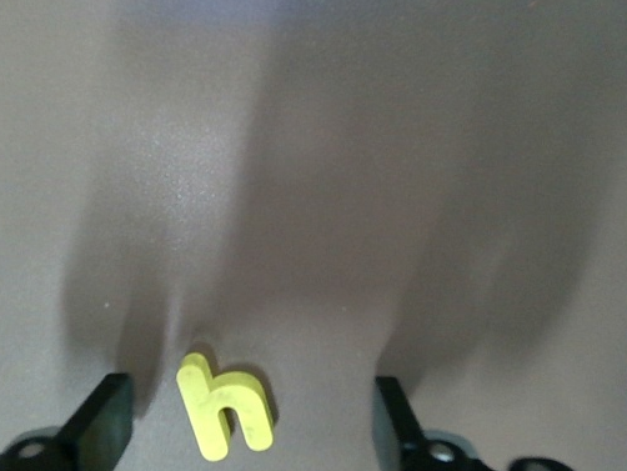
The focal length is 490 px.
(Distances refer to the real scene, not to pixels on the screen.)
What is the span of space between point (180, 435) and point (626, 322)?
14.5 cm

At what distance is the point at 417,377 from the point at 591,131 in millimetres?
89

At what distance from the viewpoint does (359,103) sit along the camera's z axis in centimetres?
13.4

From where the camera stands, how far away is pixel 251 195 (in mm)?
139

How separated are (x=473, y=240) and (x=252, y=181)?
0.220 ft

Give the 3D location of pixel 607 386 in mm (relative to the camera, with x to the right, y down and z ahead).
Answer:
(93, 48, 159)

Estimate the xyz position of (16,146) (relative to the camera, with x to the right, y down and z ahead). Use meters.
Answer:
(-0.085, -0.025, 0.132)

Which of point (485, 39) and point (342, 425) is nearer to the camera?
point (485, 39)

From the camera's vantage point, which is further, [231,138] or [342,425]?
[342,425]

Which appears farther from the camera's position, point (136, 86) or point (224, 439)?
point (224, 439)

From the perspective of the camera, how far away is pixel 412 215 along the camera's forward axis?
0.143 meters

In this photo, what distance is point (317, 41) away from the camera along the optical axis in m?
0.129

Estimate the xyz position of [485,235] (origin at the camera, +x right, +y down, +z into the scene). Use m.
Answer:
(0.050, 0.000, 0.145)

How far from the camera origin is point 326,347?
0.498 feet

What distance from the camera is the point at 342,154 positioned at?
137mm

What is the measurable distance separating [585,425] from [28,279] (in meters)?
0.182

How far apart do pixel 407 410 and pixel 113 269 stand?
0.093m

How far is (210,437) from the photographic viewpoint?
150 millimetres

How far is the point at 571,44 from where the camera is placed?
0.133 meters

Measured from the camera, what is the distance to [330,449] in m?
0.161

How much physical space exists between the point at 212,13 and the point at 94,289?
0.088 meters
